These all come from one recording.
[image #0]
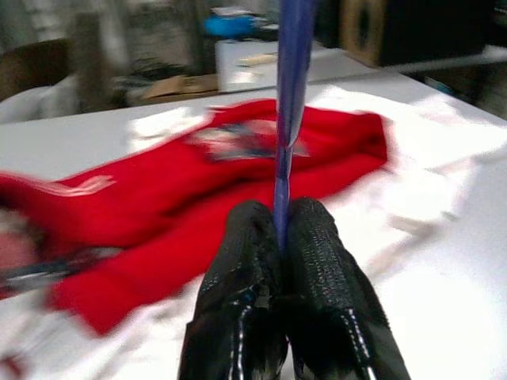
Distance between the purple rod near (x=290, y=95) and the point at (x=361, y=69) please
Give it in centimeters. 75.6 centimeters
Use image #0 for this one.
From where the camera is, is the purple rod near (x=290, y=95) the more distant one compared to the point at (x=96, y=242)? No
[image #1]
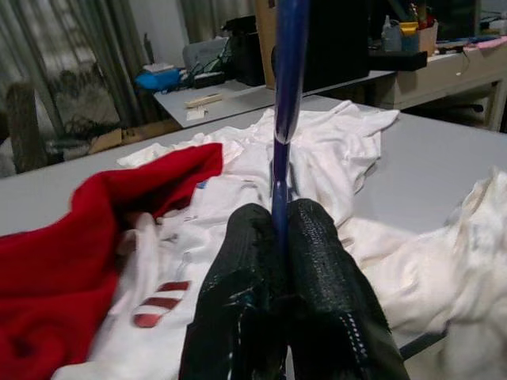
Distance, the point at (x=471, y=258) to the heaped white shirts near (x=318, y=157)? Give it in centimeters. 22.5 centimeters
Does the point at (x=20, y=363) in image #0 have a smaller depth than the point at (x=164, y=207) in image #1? Yes
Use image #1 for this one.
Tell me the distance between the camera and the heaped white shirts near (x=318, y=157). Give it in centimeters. 43.1 centimeters
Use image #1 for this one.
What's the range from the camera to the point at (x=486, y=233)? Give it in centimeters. 26.1 centimeters
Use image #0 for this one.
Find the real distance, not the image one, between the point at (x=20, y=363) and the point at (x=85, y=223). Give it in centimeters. 8.6 centimeters
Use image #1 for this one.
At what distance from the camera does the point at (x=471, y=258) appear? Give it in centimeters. 24.0 centimeters
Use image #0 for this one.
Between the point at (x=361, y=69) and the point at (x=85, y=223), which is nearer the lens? The point at (x=85, y=223)
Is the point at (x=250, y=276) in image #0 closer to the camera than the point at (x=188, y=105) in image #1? Yes
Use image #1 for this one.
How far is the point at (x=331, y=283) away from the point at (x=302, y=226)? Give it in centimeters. 1.9 centimeters
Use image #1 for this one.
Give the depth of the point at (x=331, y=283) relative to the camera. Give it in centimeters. 6.2 centimeters
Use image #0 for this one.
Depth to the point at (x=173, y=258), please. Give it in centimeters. 20.8 centimeters
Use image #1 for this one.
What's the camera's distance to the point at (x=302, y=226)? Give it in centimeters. 7.9 centimeters
